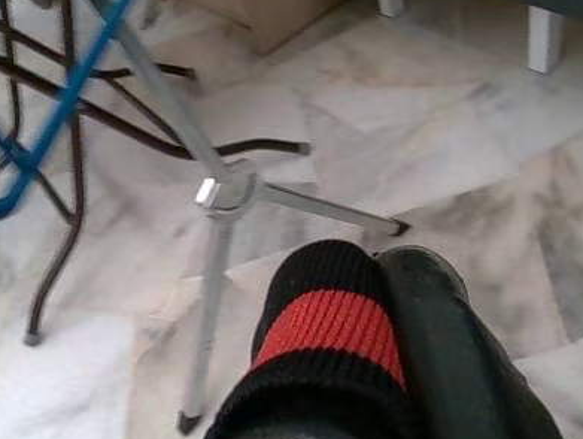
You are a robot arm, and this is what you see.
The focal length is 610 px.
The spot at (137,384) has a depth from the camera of 35.4 inches.
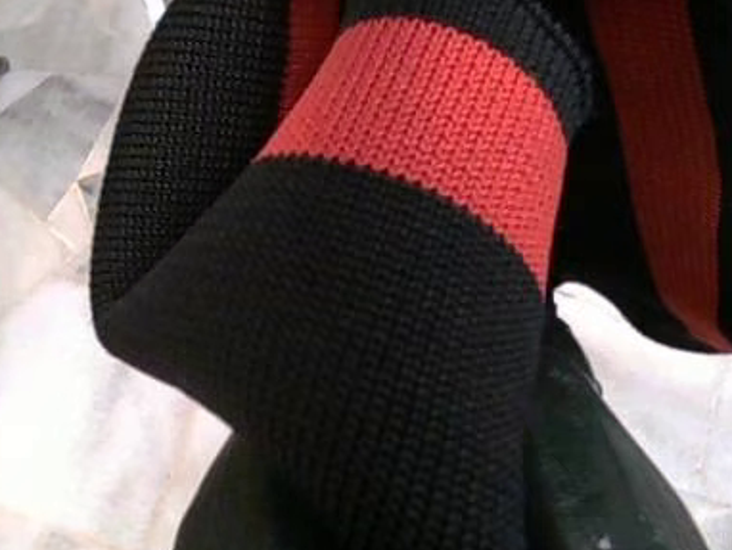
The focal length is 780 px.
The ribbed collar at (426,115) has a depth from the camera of 2.3 inches.
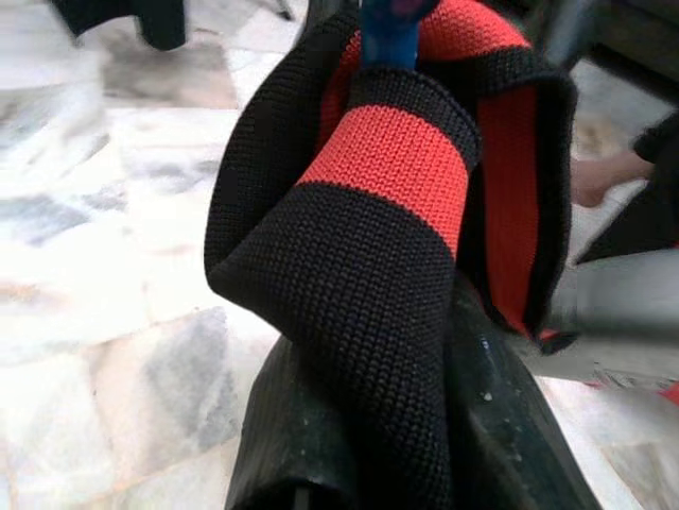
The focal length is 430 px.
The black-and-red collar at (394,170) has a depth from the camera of 2.3 inches.
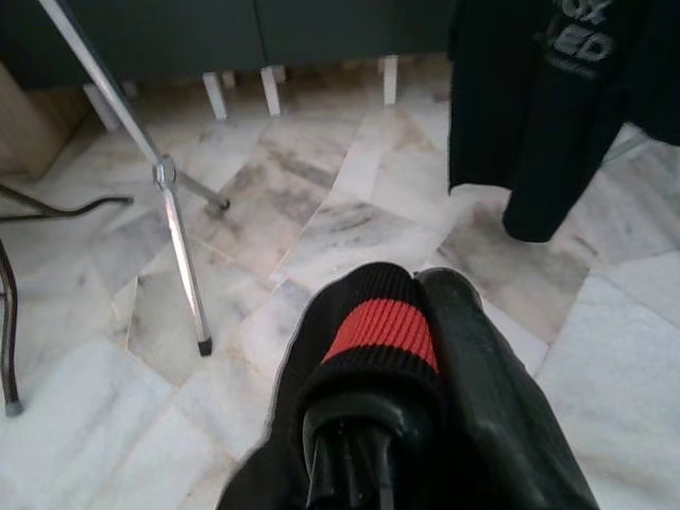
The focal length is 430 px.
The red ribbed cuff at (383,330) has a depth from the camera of 2.5 inches.
